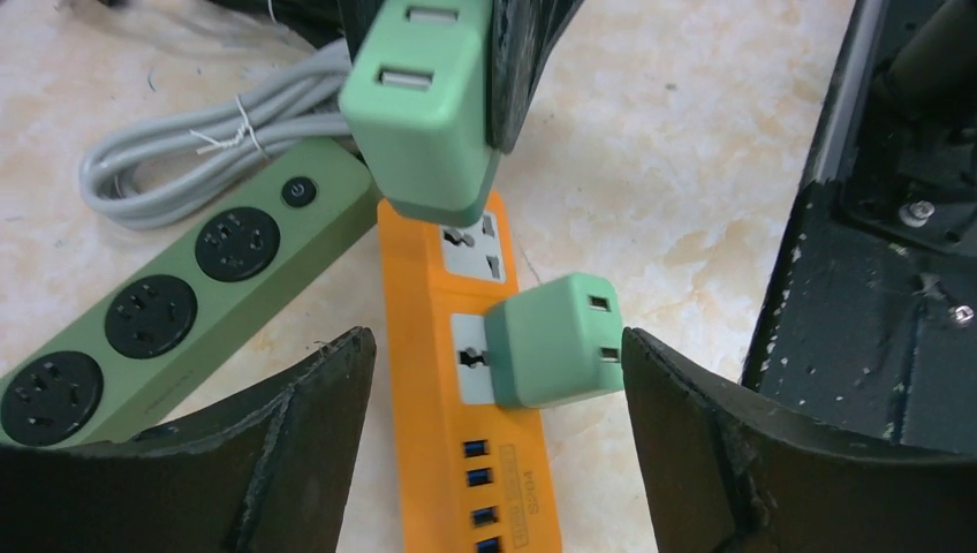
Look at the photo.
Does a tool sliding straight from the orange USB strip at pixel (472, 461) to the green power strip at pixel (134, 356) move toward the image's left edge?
yes
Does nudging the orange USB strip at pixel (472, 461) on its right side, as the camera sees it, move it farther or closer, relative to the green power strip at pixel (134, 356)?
closer
